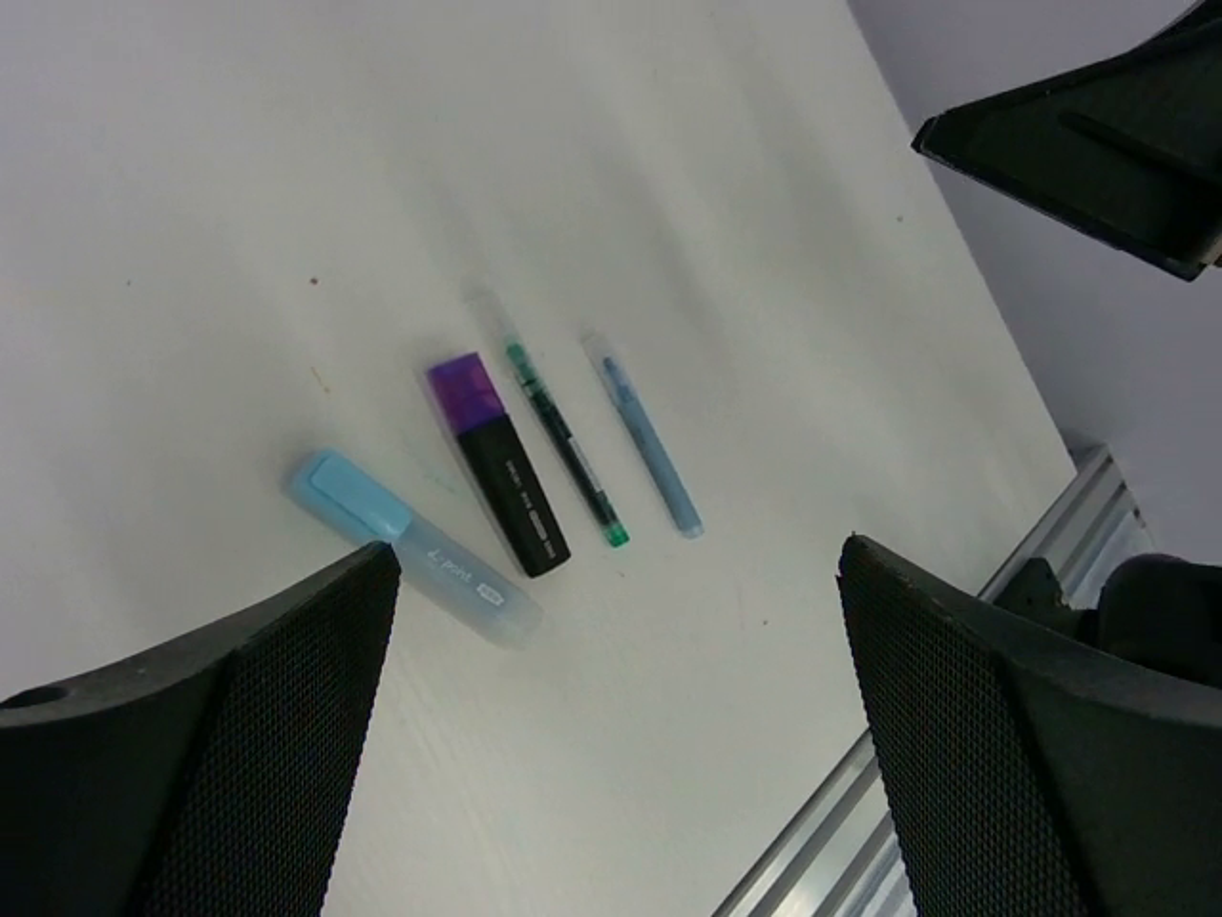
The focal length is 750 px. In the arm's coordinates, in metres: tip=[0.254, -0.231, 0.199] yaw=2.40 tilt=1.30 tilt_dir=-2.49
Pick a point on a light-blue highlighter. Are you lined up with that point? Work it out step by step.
Light-blue highlighter: at (329, 486)
Where the gripper would land if lowered vertically: (365, 652)
Error right in the picture ≈ -0.026 m
Error up in the picture ≈ 0.060 m
Picture right, in the arm's axes = (cos(yaw), sin(yaw)) = (cos(2.40), sin(2.40)) = (-0.737, 0.675)
Picture up, in the arm's axes = (-sin(yaw), cos(yaw)) = (-0.675, -0.737)
Move = error right × picture right + error up × picture up = -0.026 × (-0.737, 0.675) + 0.060 × (-0.675, -0.737) = (-0.021, -0.062) m
New position = tip + move = (0.254, -0.231) + (-0.021, -0.062) = (0.233, -0.293) m
Distance to move = √((-0.021)² + (-0.062)²) = 0.065 m
Lined up (within 0.02 m)? 0.065 ≥ 0.02, so no
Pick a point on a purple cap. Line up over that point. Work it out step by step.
Purple cap: at (461, 381)
Where the gripper would land if lowered vertically: (365, 652)
Error right in the picture ≈ 0.023 m
Error up in the picture ≈ 0.119 m
Picture right, in the arm's axes = (cos(yaw), sin(yaw)) = (cos(2.40), sin(2.40)) = (-0.737, 0.675)
Picture up, in the arm's axes = (-sin(yaw), cos(yaw)) = (-0.675, -0.737)
Move = error right × picture right + error up × picture up = 0.023 × (-0.737, 0.675) + 0.119 × (-0.675, -0.737) = (-0.097, -0.072) m
New position = tip + move = (0.254, -0.231) + (-0.097, -0.072) = (0.157, -0.303) m
Distance to move = √((-0.097)² + (-0.072)²) = 0.121 m
Lined up to begin with (within 0.02 m)? 0.121 ≥ 0.02, so no
